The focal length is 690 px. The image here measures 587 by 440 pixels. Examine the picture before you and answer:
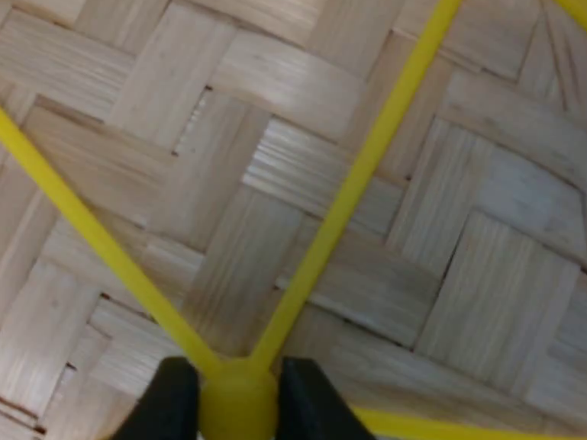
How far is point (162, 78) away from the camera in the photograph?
0.140 metres

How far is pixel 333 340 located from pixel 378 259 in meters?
0.019

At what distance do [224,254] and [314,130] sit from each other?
0.031m

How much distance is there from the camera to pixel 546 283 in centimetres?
14.1

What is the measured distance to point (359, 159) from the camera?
0.463 feet

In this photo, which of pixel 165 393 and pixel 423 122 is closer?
pixel 165 393

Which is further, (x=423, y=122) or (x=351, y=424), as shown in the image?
(x=423, y=122)

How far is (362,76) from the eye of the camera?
0.469 feet

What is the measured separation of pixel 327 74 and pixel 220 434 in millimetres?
73

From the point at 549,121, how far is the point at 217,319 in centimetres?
7.7

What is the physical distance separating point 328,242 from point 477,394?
4.0cm

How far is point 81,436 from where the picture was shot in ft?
0.423

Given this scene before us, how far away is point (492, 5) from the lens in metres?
0.145

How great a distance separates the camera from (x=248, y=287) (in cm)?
13.3

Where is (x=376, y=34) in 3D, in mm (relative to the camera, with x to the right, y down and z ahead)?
(17, -38, 144)

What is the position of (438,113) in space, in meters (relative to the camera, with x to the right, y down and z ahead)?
(0.029, -0.022, 0.145)

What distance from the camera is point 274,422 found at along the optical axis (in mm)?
122

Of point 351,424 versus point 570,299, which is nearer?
point 351,424

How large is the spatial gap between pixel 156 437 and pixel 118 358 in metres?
0.044

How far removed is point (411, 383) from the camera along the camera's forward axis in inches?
5.24

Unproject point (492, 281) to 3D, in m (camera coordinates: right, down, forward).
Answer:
(0.039, 0.012, 0.140)
